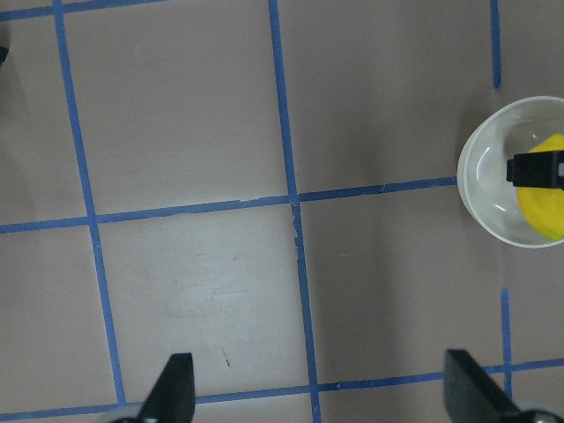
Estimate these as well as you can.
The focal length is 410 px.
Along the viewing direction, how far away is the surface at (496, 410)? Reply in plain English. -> 0.109 m or so.
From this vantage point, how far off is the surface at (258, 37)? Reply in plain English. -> 0.457 m.
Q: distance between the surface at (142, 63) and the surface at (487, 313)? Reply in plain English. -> I get 0.502 m.
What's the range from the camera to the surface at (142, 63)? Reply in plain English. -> 0.460 m or so.
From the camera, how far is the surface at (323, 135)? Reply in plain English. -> About 0.470 m from the camera.
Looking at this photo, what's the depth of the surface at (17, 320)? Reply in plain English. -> About 0.499 m from the camera.
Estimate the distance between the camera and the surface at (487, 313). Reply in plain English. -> Around 0.497 m.
